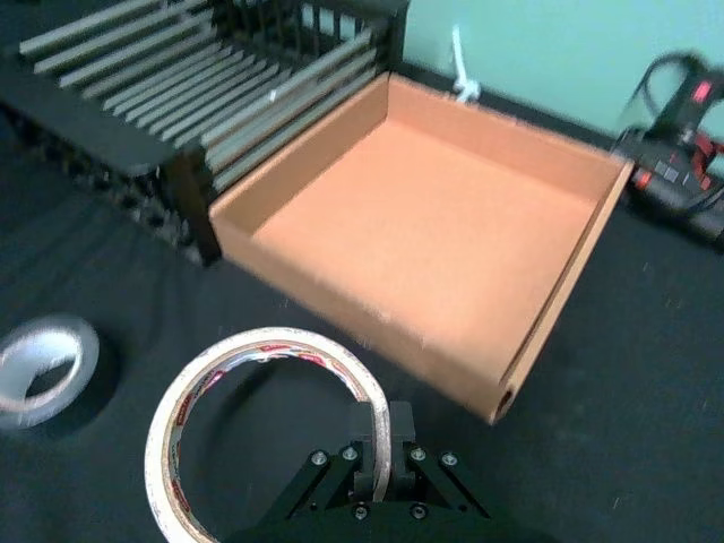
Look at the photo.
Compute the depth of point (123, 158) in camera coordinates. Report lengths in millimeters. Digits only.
221
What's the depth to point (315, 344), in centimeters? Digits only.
18.9
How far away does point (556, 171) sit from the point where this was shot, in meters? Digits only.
0.328
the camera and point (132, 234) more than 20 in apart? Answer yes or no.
No.
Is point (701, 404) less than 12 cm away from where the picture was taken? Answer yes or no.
No.
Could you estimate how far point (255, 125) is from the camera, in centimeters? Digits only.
27.1
